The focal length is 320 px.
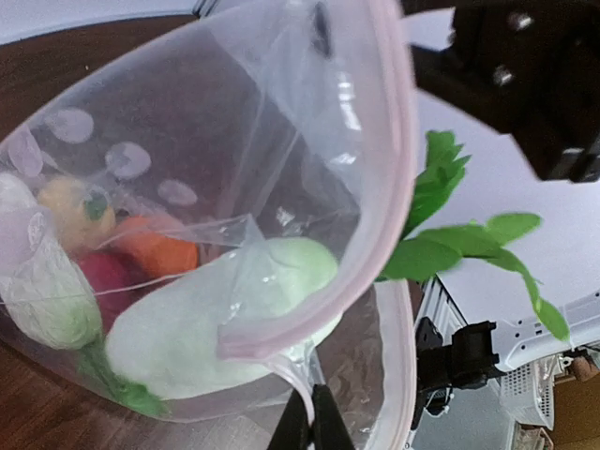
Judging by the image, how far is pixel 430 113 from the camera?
0.456m

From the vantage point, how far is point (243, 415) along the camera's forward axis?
271mm

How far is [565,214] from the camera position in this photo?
425 millimetres

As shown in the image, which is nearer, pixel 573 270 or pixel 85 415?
pixel 85 415

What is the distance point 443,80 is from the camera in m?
0.091

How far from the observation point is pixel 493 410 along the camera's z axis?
0.582m

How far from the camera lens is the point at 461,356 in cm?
36.9

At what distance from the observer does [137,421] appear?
0.208 m

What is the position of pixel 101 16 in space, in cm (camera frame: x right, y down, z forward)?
(-33.0, -34.8, 34.4)

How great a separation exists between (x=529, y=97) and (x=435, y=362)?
1.371 feet

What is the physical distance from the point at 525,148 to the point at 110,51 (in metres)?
0.484

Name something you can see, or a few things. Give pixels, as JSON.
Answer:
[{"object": "food", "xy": [187, 328]}]

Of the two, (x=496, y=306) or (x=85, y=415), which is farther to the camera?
(x=496, y=306)

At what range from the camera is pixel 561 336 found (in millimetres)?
275

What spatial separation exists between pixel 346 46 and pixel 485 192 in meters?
0.503

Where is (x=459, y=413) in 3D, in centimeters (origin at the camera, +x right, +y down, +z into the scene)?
(29.2, 34.5, 49.0)

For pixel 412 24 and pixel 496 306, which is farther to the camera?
pixel 496 306

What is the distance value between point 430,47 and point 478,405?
0.699m
